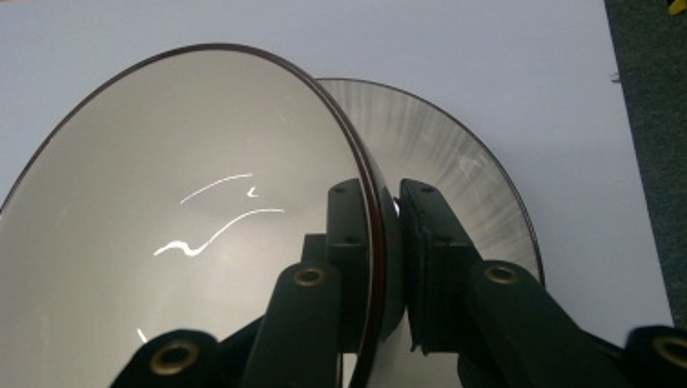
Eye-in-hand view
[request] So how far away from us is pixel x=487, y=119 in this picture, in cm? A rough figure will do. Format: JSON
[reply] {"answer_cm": 18}
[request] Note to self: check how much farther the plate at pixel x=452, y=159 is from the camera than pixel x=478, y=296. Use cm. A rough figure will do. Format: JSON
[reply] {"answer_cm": 8}
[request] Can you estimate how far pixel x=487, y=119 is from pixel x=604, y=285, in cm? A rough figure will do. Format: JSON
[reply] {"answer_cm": 8}
